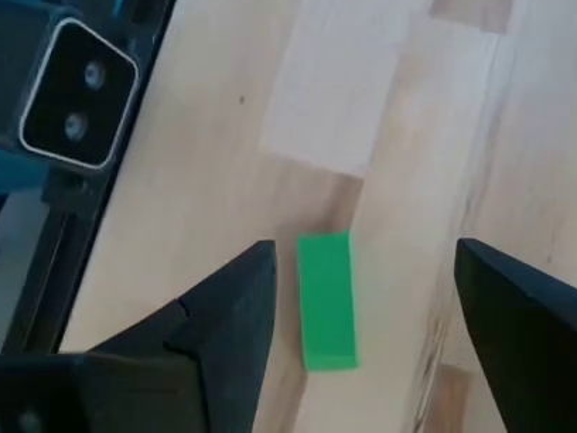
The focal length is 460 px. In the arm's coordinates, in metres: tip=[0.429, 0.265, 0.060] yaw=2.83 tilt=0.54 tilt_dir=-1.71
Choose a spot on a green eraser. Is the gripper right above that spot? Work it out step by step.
Green eraser: at (325, 253)
Where the gripper would land: (374, 259)
Offset right in the image ≈ -0.017 m
Offset up in the image ≈ 0.002 m
Image right, in the arm's axes = (cos(yaw), sin(yaw)) = (cos(2.83), sin(2.83)) = (-0.952, 0.307)
Image up, in the arm's axes = (-sin(yaw), cos(yaw)) = (-0.307, -0.952)
Move = offset right × image right + offset up × image up = -0.017 × (-0.952, 0.307) + 0.002 × (-0.307, -0.952) = (0.016, -0.007) m
Target = tip + move = (0.429, 0.265) + (0.016, -0.007) = (0.445, 0.258) m
Distance to move = √(0.016² + (-0.007)²) = 0.017 m
Lined up (within 0.02 m)? 0.017 < 0.02, so yes
